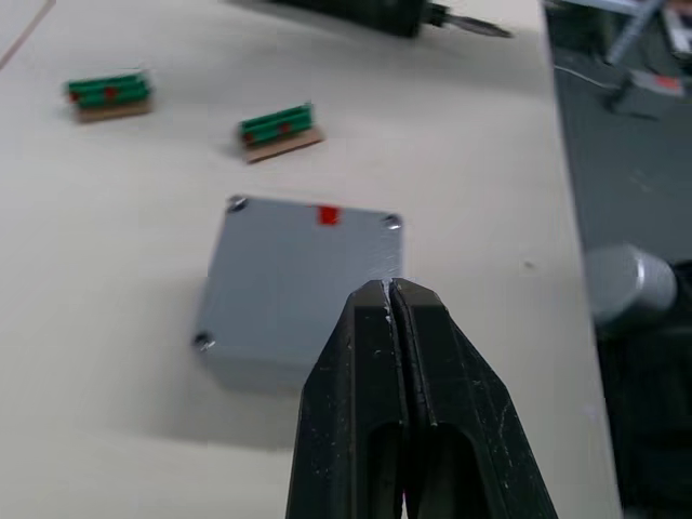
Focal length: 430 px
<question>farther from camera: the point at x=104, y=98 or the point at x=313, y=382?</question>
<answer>The point at x=104, y=98</answer>
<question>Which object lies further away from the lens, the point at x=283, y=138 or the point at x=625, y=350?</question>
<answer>The point at x=625, y=350</answer>
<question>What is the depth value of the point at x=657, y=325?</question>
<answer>About 0.344 m</answer>
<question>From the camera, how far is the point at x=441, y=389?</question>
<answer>About 0.061 m</answer>
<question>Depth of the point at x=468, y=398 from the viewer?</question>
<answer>About 0.061 m</answer>
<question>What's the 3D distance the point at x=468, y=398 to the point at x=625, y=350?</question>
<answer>About 0.356 m</answer>
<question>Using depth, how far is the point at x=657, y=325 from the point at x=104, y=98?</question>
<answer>About 0.440 m</answer>
